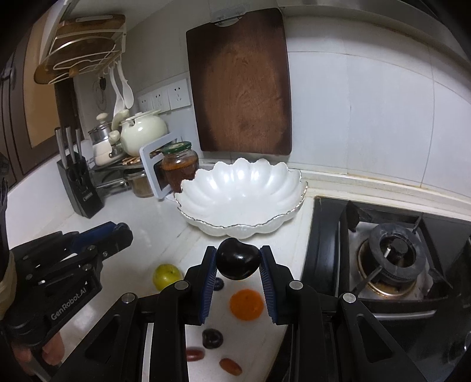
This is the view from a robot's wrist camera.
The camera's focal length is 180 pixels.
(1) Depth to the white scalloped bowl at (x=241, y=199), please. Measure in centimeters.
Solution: 44.4 centimeters
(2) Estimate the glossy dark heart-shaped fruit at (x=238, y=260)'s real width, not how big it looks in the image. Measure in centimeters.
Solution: 2.8 centimeters
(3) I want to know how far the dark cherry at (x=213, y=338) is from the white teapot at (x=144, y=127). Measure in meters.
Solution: 0.524 meters
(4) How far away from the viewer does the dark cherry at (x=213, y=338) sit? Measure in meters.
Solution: 0.169 meters
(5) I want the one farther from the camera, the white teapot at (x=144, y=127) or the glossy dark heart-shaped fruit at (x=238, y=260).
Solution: the white teapot
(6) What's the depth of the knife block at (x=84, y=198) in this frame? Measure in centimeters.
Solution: 44.9 centimeters
